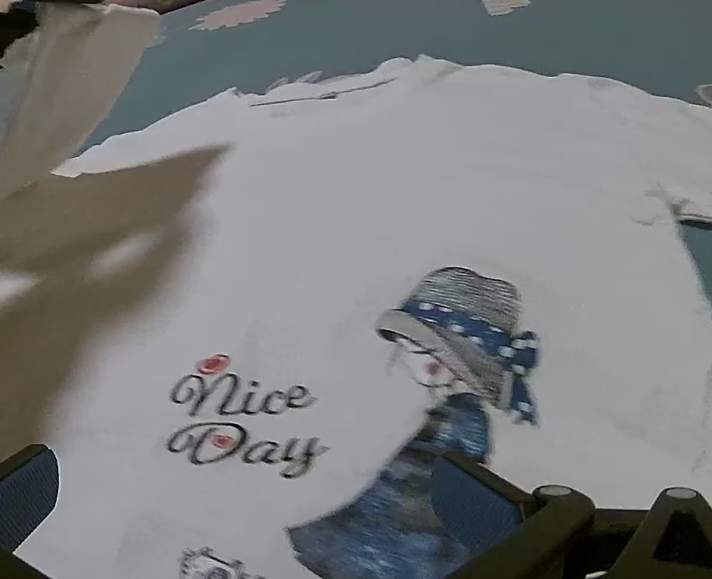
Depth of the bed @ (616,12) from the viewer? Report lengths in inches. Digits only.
20.6
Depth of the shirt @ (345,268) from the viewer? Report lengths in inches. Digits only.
11.5
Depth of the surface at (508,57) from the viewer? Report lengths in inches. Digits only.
18.3
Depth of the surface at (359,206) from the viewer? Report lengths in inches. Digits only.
13.0
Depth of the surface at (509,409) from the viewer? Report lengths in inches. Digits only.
8.4
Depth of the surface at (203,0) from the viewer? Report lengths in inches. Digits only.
39.6
